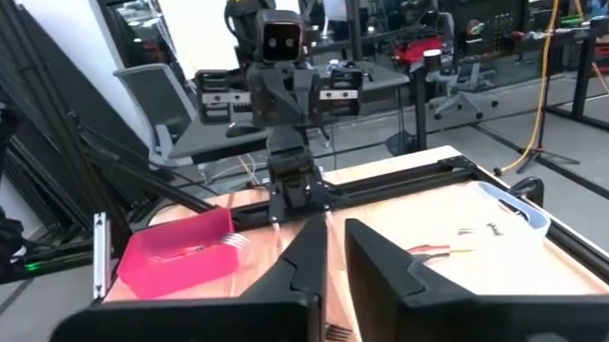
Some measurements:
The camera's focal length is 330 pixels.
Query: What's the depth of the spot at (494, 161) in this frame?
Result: Depth: 242.3 centimetres.
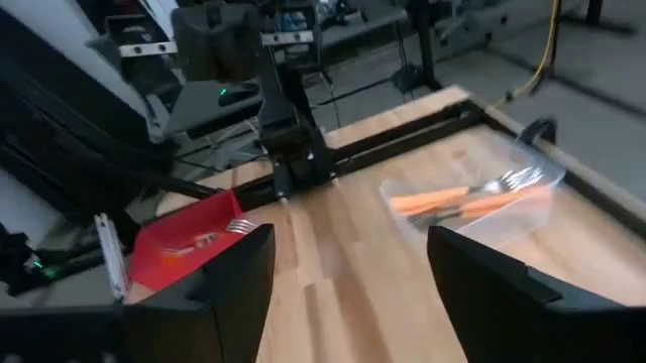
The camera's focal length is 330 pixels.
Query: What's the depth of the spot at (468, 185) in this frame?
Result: Depth: 52.2 centimetres.
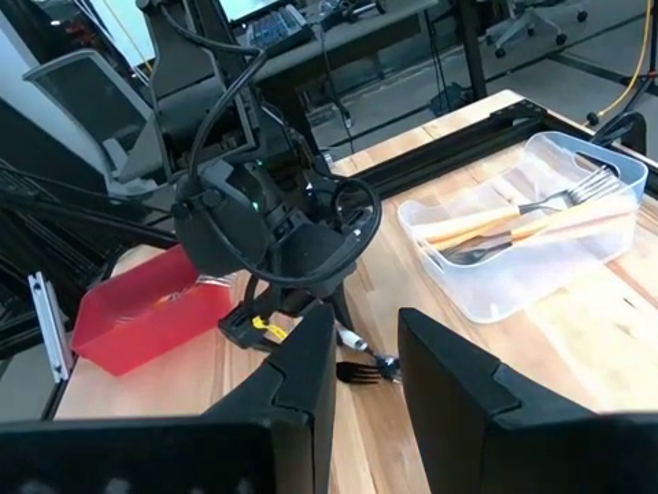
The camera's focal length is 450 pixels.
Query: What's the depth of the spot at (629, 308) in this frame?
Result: Depth: 36.8 centimetres.
